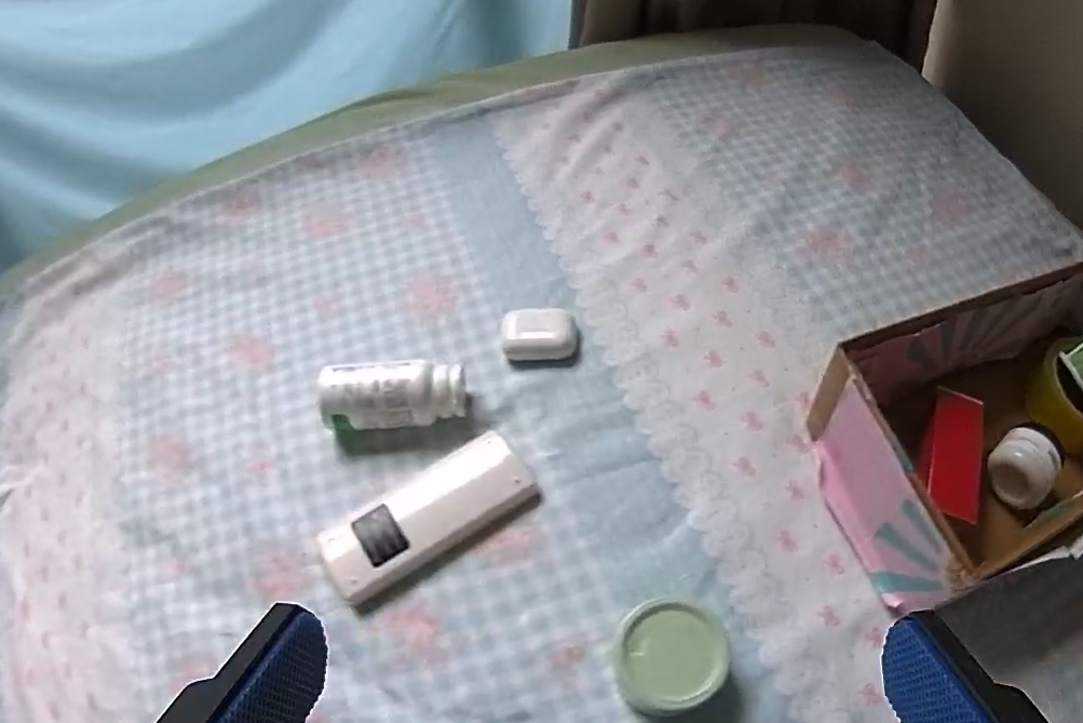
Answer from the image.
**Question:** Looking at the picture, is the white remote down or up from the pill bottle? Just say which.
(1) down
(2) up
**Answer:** 1

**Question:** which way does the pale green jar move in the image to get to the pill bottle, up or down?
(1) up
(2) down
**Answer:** 1

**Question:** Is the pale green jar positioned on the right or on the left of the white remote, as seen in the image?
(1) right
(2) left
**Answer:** 1

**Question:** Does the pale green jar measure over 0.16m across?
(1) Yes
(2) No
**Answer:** 2

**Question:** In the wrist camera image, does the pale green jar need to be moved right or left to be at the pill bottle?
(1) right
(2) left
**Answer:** 2

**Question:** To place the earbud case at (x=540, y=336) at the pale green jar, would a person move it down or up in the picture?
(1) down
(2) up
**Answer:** 1

